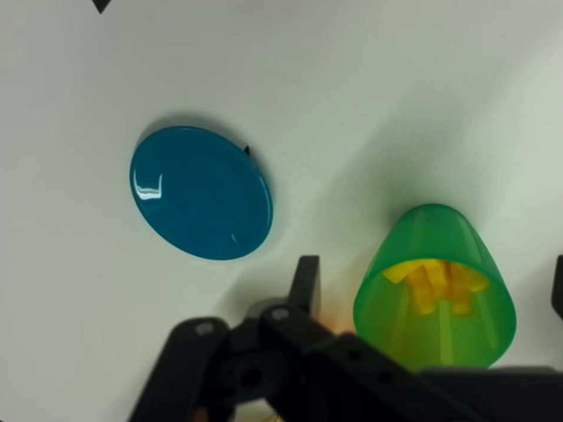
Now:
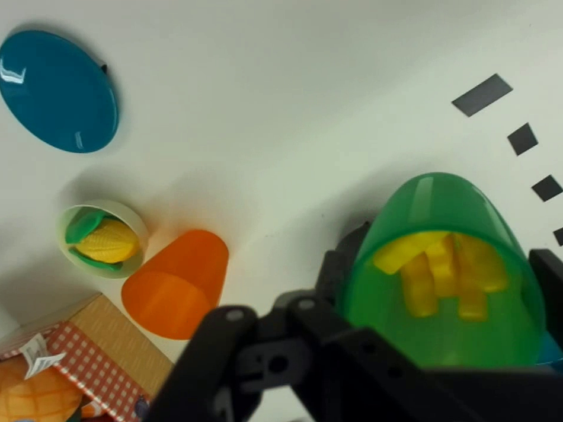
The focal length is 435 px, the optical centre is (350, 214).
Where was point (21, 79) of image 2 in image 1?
[159, 193]
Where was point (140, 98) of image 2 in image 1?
[295, 175]
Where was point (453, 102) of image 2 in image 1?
out of view
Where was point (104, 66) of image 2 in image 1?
[246, 148]
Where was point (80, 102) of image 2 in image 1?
[227, 199]
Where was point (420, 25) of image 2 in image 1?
out of view
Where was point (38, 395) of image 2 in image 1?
out of view
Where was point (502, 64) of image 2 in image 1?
out of view
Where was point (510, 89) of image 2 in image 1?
out of view
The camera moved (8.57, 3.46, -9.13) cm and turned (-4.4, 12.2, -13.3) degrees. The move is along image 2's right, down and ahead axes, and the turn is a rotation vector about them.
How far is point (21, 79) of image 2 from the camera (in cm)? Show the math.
Same point in image 1: (159, 193)
Lens distortion: small
Corrected for the turn = (159, 193) rotated by (4.4, -12.2, 13.3) degrees = (49, 93)
Shift in x = 49 - 21 = 28 px
Pixels from centre = 49 - 350 = -301 px
Depth = (focal length * move right - pixels from centre * move ahead) / shift = (435 * 8.57 - (-301) * (-9.13)) / 28 = (3727.95 - 2748.13) / 28 = 979.82 / 28 = 35.0 cm
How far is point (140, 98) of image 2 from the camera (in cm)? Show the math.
Same point in image 1: (295, 175)
Lens distortion: small
Corrected for the turn = (295, 175) rotated by (4.4, -12.2, 13.3) degrees = (212, 115)
Shift in x = 212 - 140 = 72 px
Pixels from centre = 212 - 350 = -138 px
Depth = (focal length * move right - pixels from centre * move ahead) / shift = (435 * 8.57 - (-138) * (-9.13)) / 72 = (3727.95 - 1259.94) / 72 = 2468.01 / 72 = 34.3 cm
